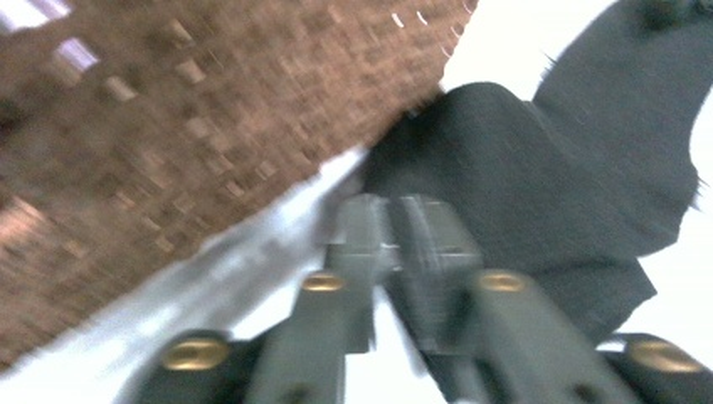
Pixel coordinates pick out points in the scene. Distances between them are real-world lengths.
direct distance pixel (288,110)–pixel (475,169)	7cm
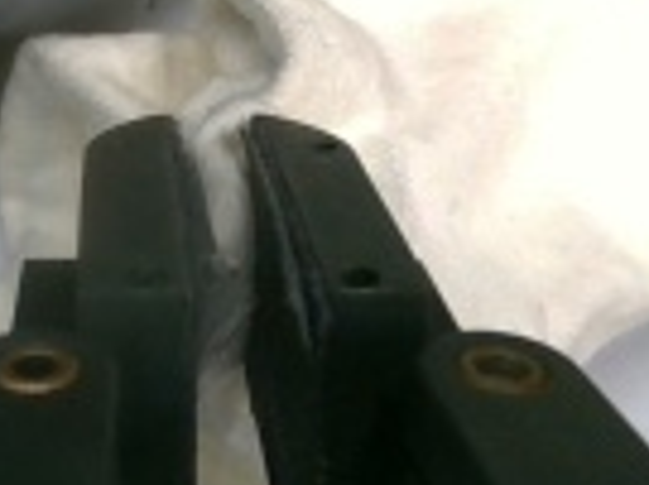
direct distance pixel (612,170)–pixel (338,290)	7cm
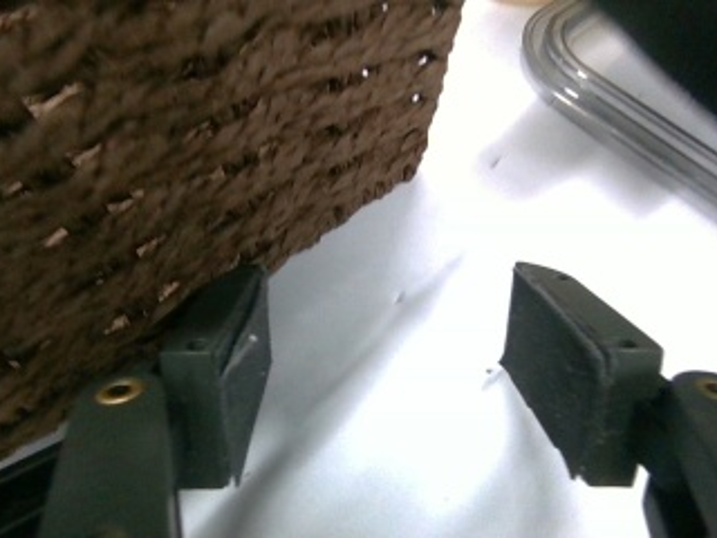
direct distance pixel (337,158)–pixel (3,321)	7cm
